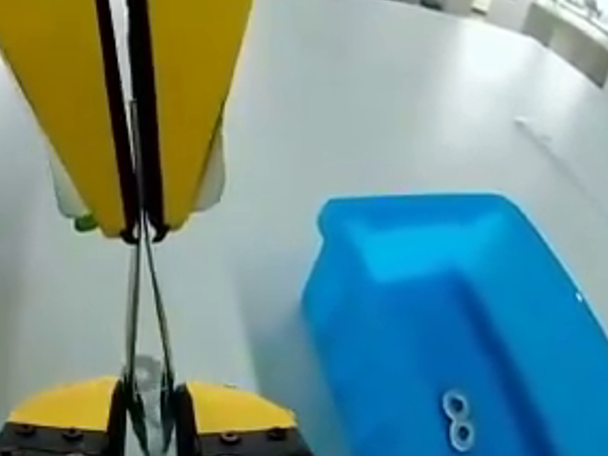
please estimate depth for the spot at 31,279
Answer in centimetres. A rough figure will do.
It's roughly 17 centimetres from the lens.
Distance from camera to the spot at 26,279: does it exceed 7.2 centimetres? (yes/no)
Yes
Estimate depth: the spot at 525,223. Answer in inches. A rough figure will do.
It's about 9 inches away.
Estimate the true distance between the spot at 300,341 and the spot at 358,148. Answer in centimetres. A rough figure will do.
roughly 18 centimetres
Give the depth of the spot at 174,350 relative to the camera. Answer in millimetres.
Close to 173 millimetres.
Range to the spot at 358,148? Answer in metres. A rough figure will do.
Estimated at 0.33 metres.
